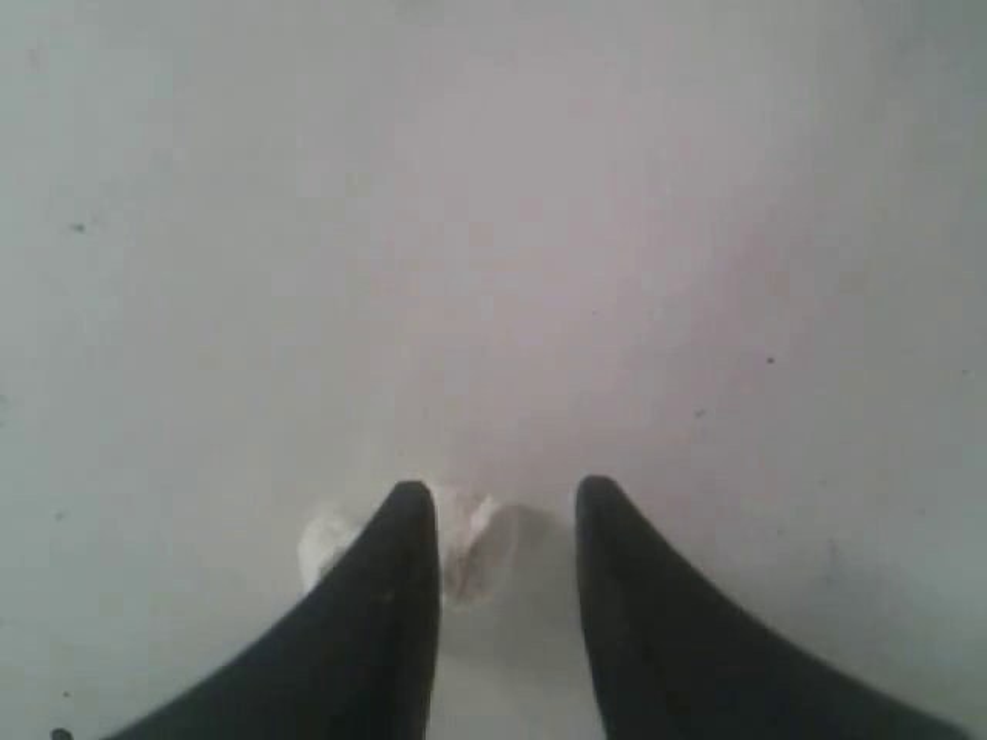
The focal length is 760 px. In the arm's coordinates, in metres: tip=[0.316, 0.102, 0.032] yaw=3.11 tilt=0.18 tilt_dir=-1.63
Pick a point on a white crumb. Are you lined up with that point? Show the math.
White crumb: at (471, 543)
Going straight down, the gripper lands at: (497, 500)
Gap right in the picture ≈ -0.005 m
Gap up in the picture ≈ -0.008 m
Picture right, in the arm's axes = (cos(yaw), sin(yaw)) = (cos(3.11), sin(3.11)) = (-1.000, 0.032)
Picture up, in the arm's axes = (-sin(yaw), cos(yaw)) = (-0.032, -1.000)
Move = gap right × picture right + gap up × picture up = -0.005 × (-1.000, 0.032) + (-0.008) × (-0.032, -1.000) = (0.005, 0.008) m
New position = tip + move = (0.316, 0.102) + (0.005, 0.008) = (0.321, 0.110) m
Distance to move = √(0.005² + 0.008²) = 0.009 m
Lined up (within 0.02 m)? 0.009 < 0.02, so yes
